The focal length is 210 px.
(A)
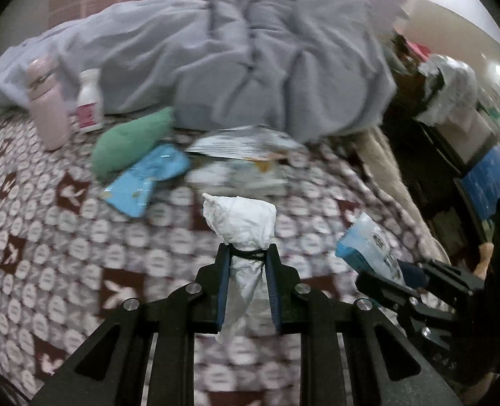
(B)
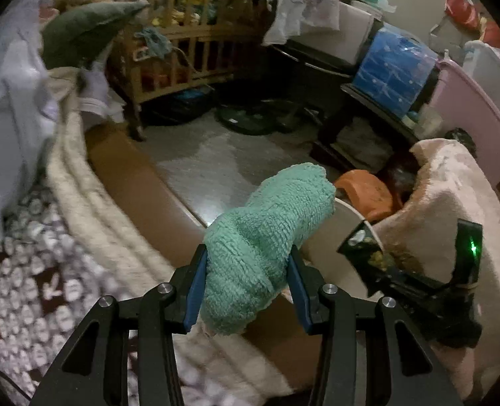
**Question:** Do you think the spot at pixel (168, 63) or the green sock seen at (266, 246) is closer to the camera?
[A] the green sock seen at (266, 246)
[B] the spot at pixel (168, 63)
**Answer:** A

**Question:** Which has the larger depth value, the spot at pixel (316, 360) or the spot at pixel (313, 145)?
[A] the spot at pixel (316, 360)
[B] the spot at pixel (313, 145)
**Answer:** B

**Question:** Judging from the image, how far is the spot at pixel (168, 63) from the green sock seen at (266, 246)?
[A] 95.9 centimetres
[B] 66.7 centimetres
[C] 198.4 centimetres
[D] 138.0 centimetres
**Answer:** A

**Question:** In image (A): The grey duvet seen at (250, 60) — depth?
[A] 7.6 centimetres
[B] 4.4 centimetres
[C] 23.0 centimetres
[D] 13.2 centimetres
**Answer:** C

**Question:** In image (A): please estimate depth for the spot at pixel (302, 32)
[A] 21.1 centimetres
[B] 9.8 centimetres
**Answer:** A

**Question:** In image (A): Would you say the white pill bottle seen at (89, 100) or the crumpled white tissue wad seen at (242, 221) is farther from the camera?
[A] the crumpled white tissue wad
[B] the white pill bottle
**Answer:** B

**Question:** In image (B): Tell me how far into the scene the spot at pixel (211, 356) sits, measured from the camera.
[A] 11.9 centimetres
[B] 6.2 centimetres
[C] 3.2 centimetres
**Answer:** A

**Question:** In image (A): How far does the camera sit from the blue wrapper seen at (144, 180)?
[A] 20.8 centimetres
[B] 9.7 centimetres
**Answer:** A

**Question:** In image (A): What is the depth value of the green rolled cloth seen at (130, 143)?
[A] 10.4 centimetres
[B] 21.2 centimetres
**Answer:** B

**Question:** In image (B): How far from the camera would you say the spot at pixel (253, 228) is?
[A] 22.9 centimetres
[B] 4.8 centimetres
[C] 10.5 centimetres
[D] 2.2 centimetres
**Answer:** C

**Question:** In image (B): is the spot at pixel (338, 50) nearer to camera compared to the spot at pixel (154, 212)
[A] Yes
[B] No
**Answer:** B

